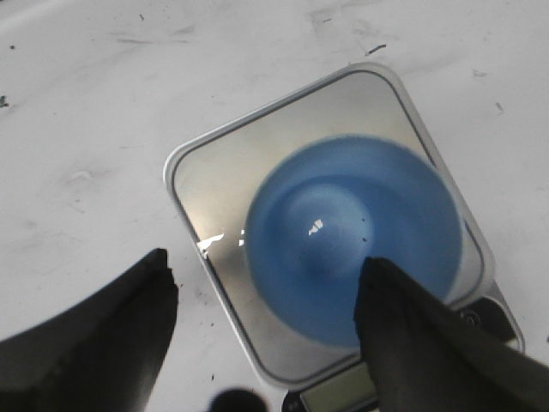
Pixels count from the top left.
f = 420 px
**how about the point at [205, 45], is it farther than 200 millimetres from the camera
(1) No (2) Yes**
2

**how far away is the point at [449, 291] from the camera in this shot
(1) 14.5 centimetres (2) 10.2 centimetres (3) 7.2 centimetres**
1

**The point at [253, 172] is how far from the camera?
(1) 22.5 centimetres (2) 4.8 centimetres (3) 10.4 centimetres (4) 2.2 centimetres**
1

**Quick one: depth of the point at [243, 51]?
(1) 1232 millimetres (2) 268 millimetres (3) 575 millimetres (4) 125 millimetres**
2

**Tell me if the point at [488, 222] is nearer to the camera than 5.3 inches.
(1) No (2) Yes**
1

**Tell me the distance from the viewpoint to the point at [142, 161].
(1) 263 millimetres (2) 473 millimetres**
1

